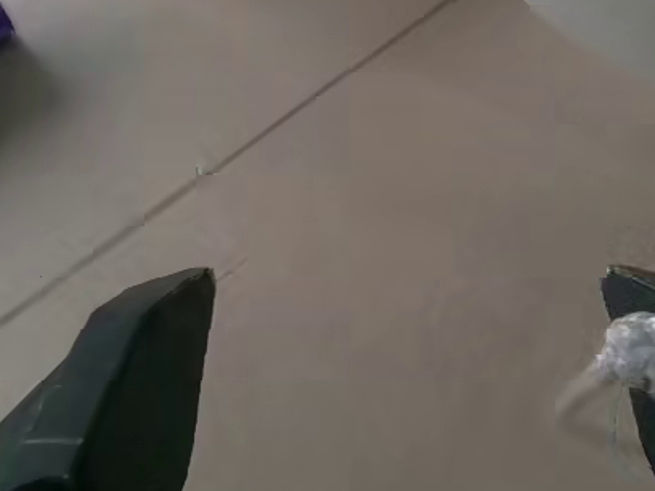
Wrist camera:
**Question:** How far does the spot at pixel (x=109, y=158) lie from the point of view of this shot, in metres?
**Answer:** 0.23 metres

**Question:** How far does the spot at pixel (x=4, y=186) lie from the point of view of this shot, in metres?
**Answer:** 0.22 metres

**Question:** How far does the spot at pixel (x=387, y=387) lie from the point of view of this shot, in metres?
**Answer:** 0.15 metres

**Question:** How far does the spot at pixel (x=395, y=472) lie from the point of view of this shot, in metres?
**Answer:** 0.13 metres

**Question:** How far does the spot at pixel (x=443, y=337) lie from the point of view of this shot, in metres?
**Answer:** 0.15 metres

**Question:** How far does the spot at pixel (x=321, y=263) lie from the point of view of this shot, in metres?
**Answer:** 0.18 metres

